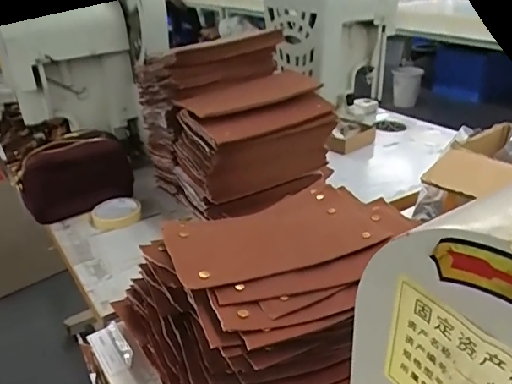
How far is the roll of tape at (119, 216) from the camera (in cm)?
90.3
